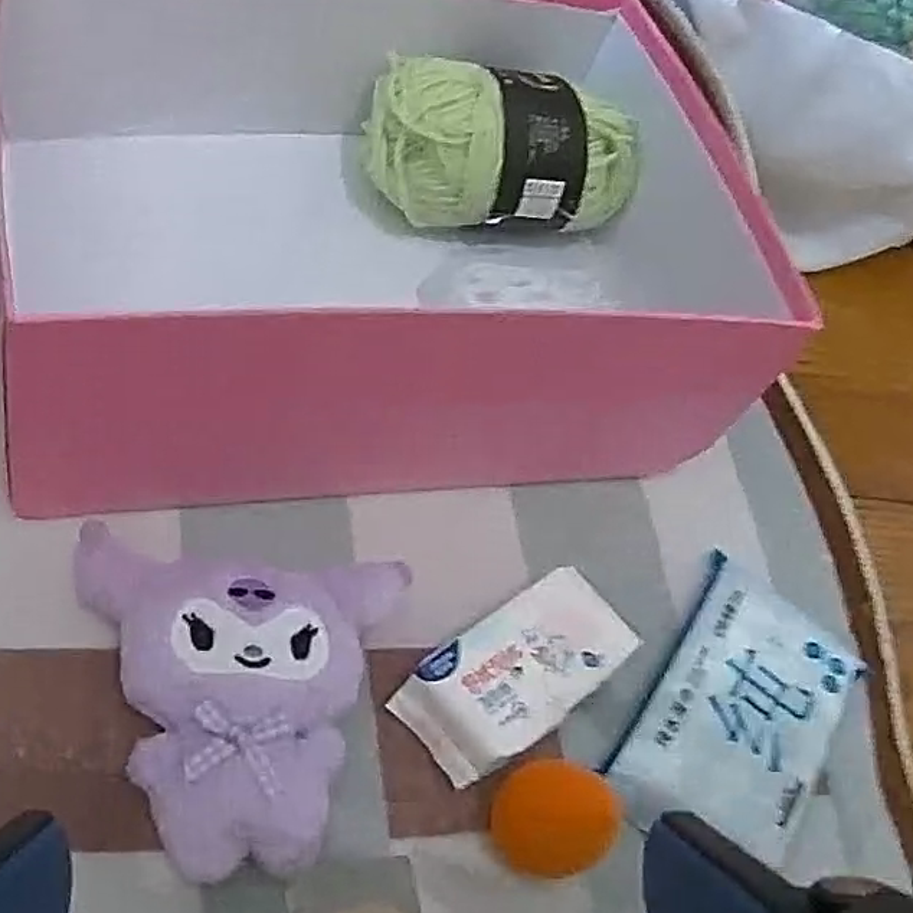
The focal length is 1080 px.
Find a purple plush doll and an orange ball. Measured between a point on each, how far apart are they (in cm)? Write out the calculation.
Purple plush doll: pixel (242, 704), depth ~ 31.1 cm
Orange ball: pixel (553, 821), depth ~ 32.0 cm
Offset in the image plane ~ 10.1 cm
Depth offset = 32.0 - 31.1 = 0.9 cm
Straight-line distance = sqrt(offset in the image plane**2 + depth offset**2) = sqrt(10.1**2 + 0.9**2) = 10.1 cm
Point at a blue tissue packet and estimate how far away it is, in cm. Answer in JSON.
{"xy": [745, 712], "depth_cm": 37.9}
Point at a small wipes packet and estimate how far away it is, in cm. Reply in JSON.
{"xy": [514, 673], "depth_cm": 35.6}
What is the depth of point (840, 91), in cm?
44.2
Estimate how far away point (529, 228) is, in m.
0.455
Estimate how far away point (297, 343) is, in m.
0.301
